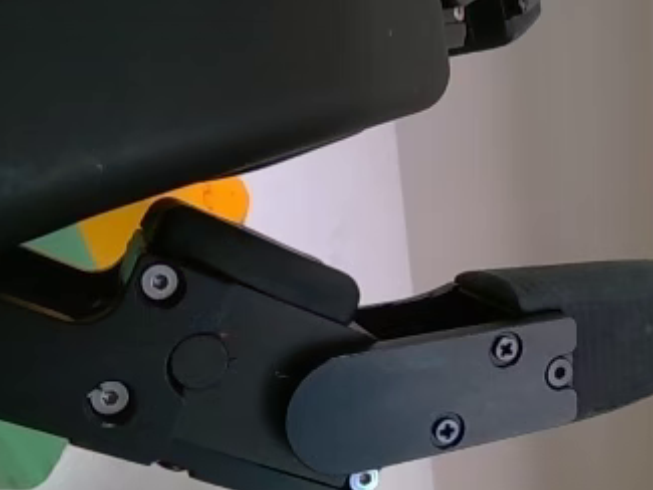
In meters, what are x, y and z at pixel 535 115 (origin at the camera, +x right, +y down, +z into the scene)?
(0.152, -0.094, 0.565)

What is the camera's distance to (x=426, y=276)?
0.61m

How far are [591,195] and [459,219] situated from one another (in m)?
0.10

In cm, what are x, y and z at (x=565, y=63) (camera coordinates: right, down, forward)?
(17.0, -12.9, 55.3)

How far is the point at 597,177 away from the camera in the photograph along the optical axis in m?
0.57

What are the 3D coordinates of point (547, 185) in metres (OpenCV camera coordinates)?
(0.165, -0.044, 0.578)

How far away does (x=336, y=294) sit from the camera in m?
0.09

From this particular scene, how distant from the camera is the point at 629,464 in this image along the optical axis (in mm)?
627

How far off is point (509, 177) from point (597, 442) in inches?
9.13

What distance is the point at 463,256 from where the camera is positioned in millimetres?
600

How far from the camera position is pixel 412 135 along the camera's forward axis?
577 mm

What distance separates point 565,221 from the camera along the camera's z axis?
584mm

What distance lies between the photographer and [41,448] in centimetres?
16.4

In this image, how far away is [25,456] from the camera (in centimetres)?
16.2

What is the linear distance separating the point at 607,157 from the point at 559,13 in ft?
0.36
